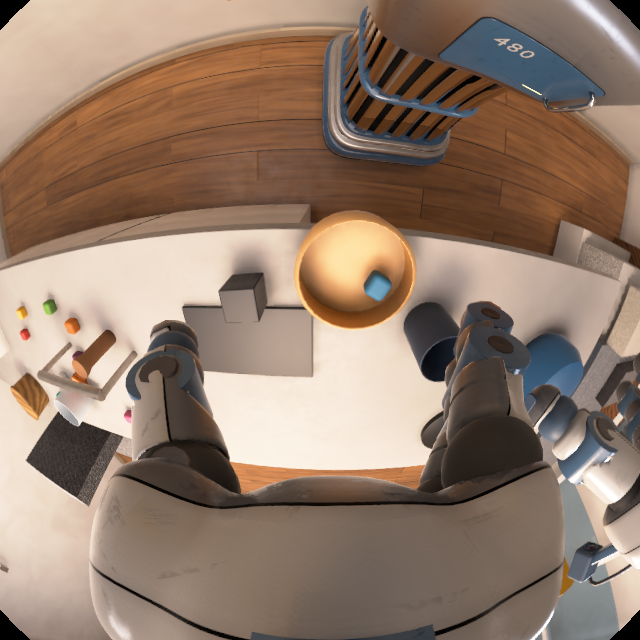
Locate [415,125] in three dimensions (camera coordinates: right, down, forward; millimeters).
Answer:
(281, -572, 579)

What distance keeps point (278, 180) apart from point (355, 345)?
83.1 cm

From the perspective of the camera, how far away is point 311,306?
35.5 centimetres

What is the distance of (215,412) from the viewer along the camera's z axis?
53.8 centimetres

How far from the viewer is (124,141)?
79.0cm

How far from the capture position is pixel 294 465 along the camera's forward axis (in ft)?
2.134

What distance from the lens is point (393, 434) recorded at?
56.5 cm

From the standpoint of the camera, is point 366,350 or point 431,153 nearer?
point 366,350

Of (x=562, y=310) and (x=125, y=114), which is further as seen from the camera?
(x=125, y=114)

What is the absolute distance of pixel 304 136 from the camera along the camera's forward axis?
85.1 centimetres

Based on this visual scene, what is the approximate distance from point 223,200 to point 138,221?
394 mm

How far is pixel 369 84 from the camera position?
0.399 m

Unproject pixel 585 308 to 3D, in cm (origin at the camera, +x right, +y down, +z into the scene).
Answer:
(61.5, -2.7, 37.7)

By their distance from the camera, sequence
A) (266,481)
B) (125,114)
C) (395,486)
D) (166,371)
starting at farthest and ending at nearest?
(266,481) > (125,114) > (166,371) > (395,486)

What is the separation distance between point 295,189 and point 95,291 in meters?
0.829

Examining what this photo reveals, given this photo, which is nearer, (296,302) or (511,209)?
(296,302)

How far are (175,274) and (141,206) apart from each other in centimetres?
99.8

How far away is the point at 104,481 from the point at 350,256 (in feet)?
12.748

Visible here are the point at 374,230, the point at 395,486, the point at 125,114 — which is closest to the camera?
the point at 395,486

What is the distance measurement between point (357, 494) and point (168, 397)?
58 mm

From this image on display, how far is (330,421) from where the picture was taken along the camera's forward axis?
0.537 meters

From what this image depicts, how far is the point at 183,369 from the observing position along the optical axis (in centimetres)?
7.5

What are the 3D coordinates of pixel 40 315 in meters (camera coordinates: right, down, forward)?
(-0.770, -0.012, 0.417)
